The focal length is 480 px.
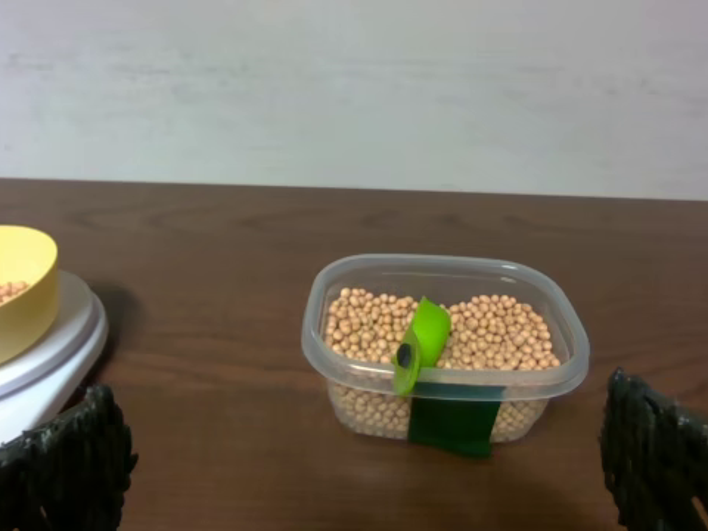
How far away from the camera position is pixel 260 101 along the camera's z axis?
563 millimetres

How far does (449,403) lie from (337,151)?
409 mm

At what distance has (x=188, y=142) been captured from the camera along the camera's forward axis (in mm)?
590

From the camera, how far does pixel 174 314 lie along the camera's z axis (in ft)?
1.278

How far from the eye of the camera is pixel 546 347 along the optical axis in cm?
28.2

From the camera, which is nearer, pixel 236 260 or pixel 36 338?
pixel 36 338

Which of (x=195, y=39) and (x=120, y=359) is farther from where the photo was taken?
(x=195, y=39)

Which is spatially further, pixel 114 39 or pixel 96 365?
pixel 114 39

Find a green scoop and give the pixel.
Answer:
(421, 344)

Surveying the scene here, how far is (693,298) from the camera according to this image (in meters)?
0.440

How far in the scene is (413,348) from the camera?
0.210 meters

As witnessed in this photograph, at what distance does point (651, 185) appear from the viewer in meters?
0.617

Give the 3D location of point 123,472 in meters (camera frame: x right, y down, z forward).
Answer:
(-0.046, 0.041, 0.095)

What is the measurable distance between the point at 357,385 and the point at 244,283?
21.6 centimetres

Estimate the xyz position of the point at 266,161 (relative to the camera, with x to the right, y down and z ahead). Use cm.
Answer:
(-11.0, -13.1, 60.1)

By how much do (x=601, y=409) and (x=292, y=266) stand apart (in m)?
0.280

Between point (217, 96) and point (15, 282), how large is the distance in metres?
0.319

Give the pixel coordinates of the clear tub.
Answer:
[558, 369]

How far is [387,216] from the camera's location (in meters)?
0.555
